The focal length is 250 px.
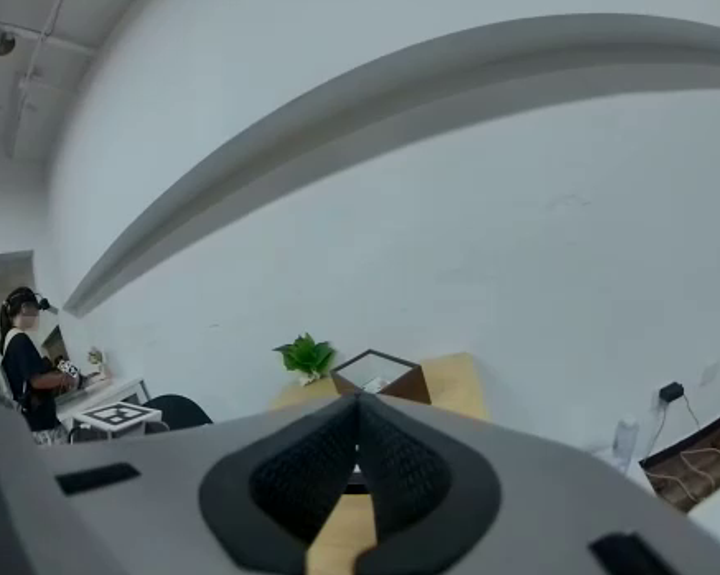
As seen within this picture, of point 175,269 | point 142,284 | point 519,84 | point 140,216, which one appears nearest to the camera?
point 519,84

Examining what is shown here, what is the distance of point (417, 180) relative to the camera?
0.627 m

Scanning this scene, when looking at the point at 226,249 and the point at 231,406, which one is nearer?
the point at 226,249

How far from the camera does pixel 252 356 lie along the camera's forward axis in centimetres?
92.8

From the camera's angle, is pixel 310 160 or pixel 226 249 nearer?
pixel 310 160

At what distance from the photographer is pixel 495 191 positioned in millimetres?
573

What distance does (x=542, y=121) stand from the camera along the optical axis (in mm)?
491

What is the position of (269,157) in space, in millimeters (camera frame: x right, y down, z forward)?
(-305, -436, 744)

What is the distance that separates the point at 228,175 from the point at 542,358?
1.187m

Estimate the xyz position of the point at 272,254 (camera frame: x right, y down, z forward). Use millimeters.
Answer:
(-296, -110, 809)

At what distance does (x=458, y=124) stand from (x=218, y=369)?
4.279 feet

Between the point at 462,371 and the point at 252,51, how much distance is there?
106.5cm

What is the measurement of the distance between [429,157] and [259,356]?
2.966 ft

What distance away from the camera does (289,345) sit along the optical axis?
84.8 centimetres

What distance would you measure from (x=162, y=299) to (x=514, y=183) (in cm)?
154.2

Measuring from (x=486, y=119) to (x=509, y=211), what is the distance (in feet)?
0.844

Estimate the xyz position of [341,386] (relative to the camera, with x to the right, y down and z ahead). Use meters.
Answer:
(-0.043, 0.238, 0.577)

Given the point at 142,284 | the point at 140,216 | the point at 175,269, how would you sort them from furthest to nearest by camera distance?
the point at 142,284
the point at 175,269
the point at 140,216

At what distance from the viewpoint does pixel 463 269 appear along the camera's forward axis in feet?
2.089

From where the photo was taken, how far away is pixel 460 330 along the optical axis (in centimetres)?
66.9

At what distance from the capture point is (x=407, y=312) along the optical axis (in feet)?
2.316

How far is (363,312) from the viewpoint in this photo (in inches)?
29.42

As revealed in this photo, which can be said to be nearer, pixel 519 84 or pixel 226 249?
pixel 519 84
